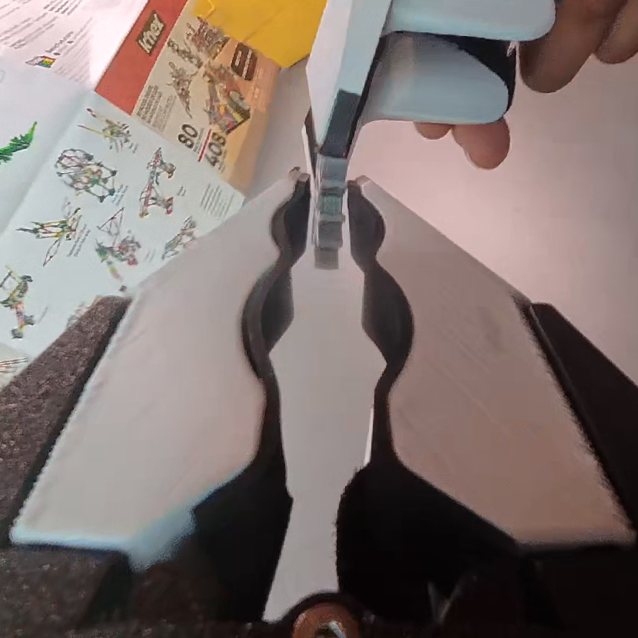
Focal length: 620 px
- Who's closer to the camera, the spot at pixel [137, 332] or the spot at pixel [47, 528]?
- The spot at pixel [47, 528]
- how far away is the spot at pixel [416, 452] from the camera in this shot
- ~7.5 centimetres
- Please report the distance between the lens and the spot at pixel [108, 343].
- ~9.0 centimetres
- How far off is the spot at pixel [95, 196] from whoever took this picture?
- ~44.2 centimetres
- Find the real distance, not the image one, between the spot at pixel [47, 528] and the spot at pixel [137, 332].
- ~3.1 centimetres
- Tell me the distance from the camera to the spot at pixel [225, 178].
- ~51.4 centimetres
